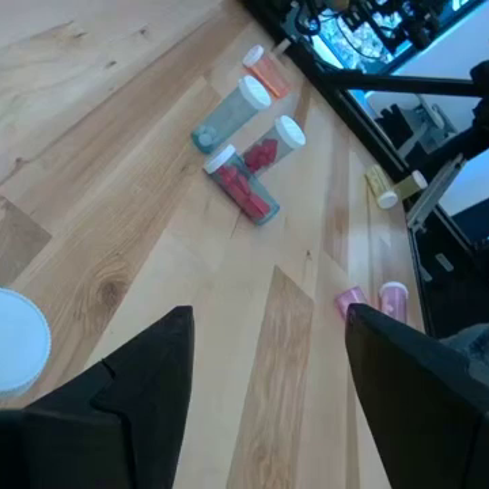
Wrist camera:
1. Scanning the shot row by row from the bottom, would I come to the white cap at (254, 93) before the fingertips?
No.
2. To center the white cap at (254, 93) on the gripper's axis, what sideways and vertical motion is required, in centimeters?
It's 0.6 cm to the right and 5.3 cm up in the gripper's frame.
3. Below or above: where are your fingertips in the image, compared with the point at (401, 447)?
In the image, the fingertips are above the point at (401, 447).
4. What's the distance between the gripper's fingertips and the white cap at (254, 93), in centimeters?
Distance is 23.4 cm.
